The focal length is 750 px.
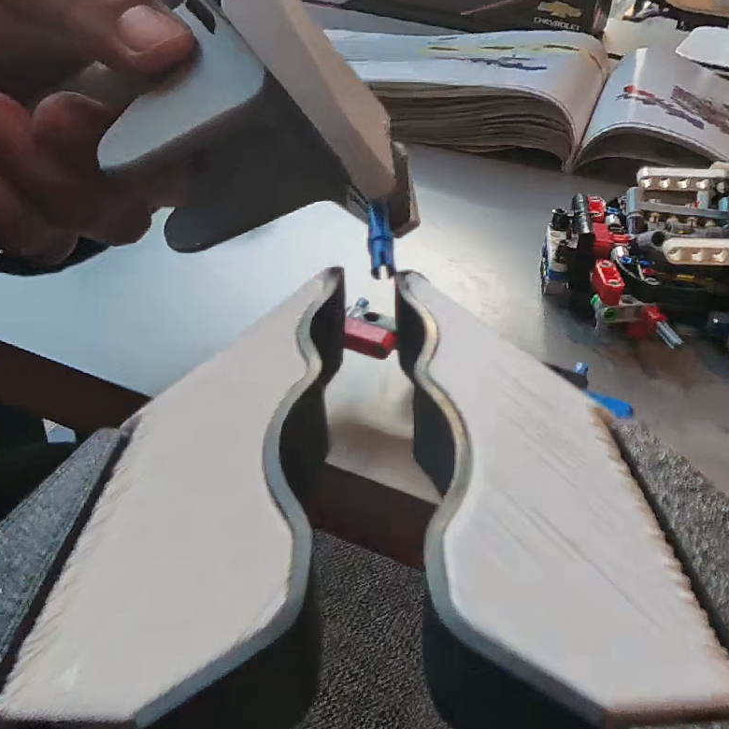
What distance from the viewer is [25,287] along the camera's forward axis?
0.306 metres

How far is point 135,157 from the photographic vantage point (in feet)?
0.573

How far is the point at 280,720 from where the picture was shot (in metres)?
0.074

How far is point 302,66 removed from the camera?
0.522 feet

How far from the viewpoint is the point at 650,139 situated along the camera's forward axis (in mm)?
429

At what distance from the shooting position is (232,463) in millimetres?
90
